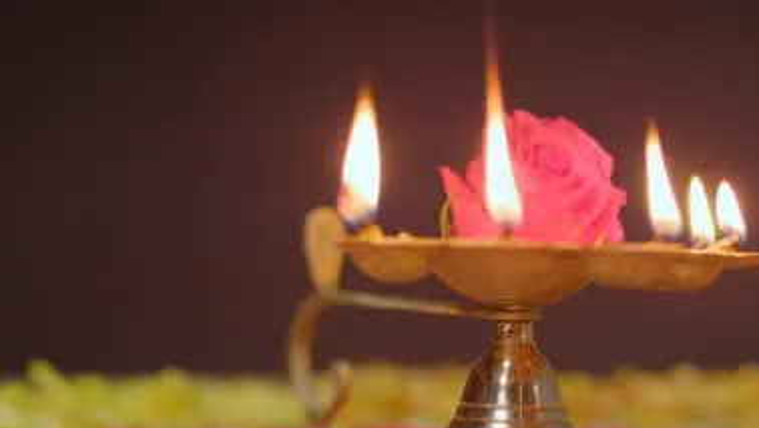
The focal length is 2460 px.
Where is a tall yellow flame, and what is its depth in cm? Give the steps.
Position in the image: (498, 145)
Opposite edges: (488, 17), (504, 228)
Size in pixels = √((504 - 488)² + (228 - 17)²) = 212 px
Physical size ≈ 5.8 cm
Depth = focal length × physical size / size in pixels = 2460 × 5.8 / 212 = 67.3 cm
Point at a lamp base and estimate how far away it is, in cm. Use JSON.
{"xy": [511, 420], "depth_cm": 70.3}
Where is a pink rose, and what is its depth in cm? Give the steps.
Position in the image: (545, 185)
Opposite edges: (444, 185), (621, 189)
Size in pixels = √((621 - 444)² + (189 - 185)²) = 177 px
Physical size ≈ 5.1 cm
Depth = focal length × physical size / size in pixels = 2460 × 5.1 / 177 = 70.9 cm
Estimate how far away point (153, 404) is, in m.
0.95
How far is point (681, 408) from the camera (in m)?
0.99
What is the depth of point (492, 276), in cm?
69.1
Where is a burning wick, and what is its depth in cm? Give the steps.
Position in the image: (729, 220)
Opposite edges: (725, 181), (731, 252)
Size in pixels = √((731 - 725)² + (252 - 181)²) = 71 px
Physical size ≈ 2.1 cm
Depth = focal length × physical size / size in pixels = 2460 × 2.1 / 71 = 72.8 cm
